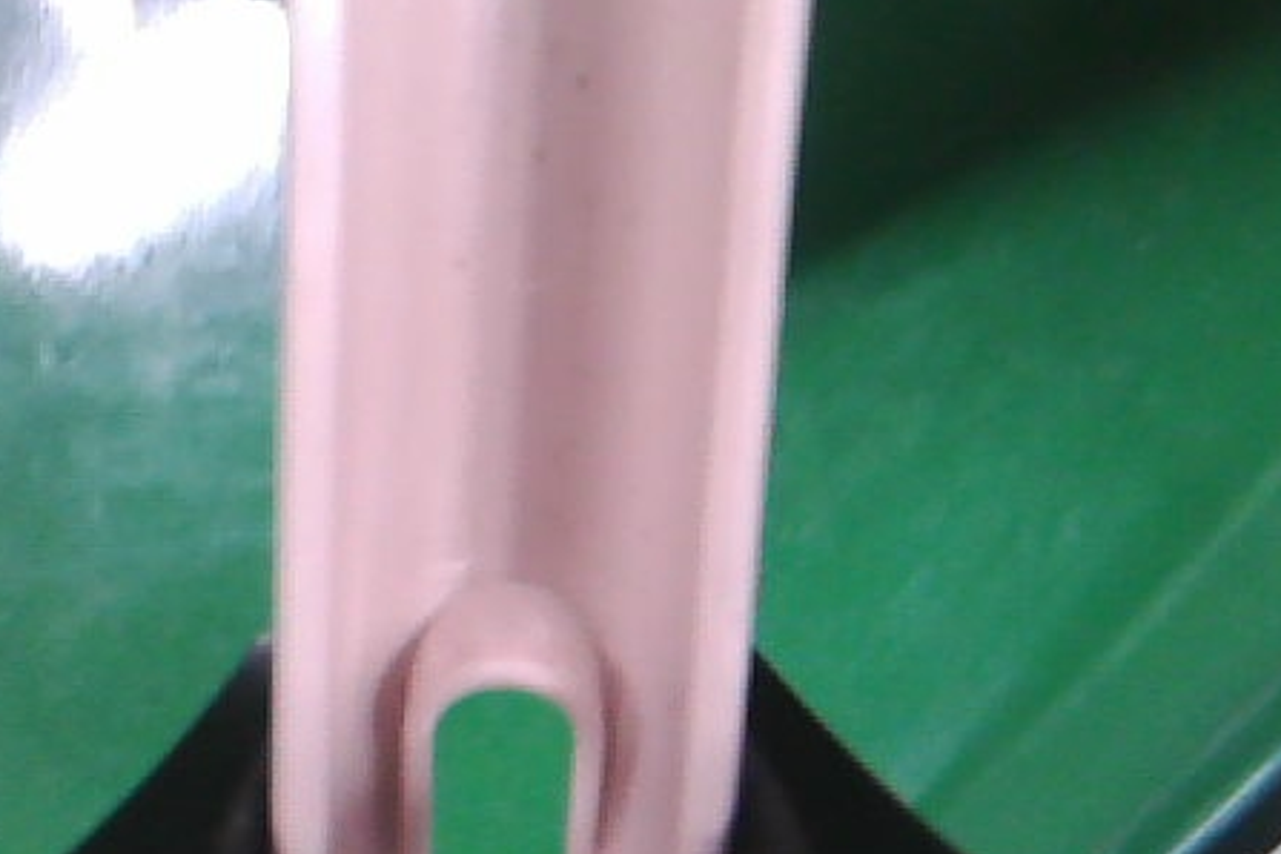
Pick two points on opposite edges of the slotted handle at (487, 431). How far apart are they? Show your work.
True size ≈ 3.3 cm
Endpoints: (281, 430), (768, 434)
Size in the image = √((768 - 281)² + (434 - 430)²) = 487 px
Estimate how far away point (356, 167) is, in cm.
9.4
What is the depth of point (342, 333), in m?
0.097
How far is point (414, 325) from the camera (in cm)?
10.6
